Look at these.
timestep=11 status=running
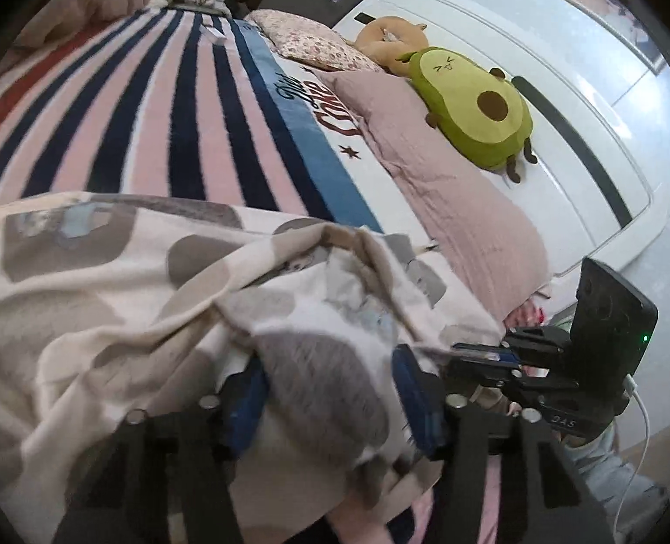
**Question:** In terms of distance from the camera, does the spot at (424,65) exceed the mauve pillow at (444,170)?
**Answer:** Yes.

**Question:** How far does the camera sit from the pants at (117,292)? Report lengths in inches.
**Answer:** 4.5 inches.

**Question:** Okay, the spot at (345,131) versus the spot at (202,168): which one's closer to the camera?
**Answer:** The spot at (202,168).

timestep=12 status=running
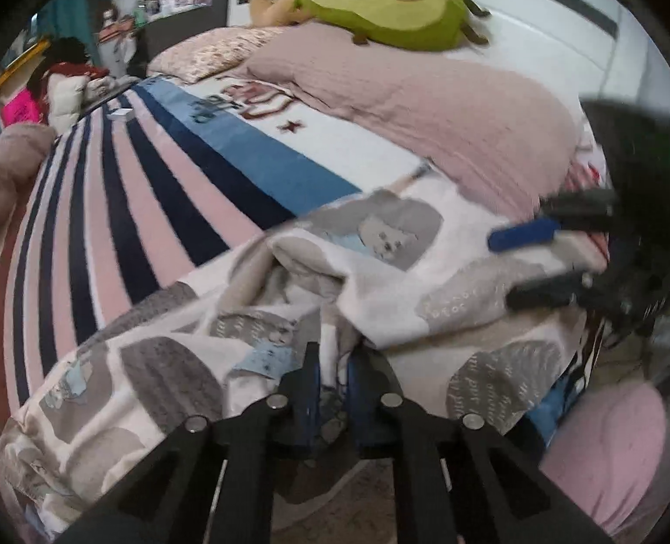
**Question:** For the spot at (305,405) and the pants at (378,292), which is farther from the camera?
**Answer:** The pants at (378,292).

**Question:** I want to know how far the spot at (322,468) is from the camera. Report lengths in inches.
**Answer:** 4.0 inches.

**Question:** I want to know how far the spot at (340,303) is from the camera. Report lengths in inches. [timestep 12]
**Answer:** 4.6 inches.

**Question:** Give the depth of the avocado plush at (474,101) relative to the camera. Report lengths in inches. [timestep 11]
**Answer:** 18.4 inches.

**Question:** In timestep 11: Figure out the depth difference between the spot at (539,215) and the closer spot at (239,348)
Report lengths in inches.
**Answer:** 16.4 inches.

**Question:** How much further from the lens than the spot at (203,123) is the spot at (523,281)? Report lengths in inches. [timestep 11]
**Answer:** 3.8 inches.

